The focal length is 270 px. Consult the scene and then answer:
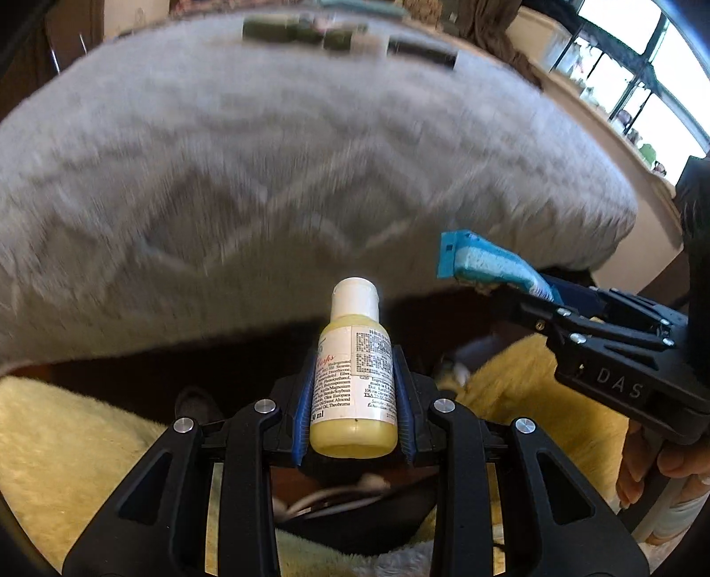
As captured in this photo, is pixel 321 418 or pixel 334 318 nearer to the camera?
pixel 321 418

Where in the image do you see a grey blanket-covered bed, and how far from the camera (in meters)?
(289, 178), 0.131 meters

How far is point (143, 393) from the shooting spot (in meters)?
0.395

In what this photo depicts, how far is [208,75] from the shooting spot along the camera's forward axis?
12.3 cm

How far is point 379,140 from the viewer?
0.460ft

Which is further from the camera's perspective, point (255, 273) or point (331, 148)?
point (255, 273)

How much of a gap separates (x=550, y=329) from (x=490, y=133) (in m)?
0.156

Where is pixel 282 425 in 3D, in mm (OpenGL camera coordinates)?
(-21, -40, -70)

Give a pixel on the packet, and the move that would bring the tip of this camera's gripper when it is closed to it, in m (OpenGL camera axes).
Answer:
(484, 269), offset (0.072, 0.044, -0.010)

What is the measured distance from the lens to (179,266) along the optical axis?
0.436 feet

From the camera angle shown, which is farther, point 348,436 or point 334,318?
point 334,318

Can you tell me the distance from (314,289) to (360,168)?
0.096 meters

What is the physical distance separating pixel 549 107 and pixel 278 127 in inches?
29.33

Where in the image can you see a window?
(644,67)

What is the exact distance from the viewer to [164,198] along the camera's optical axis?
0.108m

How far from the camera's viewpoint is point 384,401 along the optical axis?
0.085m

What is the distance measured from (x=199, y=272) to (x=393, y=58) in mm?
271

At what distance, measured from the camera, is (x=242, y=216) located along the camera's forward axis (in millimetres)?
132

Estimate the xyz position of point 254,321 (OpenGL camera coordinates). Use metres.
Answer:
(-0.084, -0.029, -0.216)

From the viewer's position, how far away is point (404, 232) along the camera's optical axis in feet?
0.587
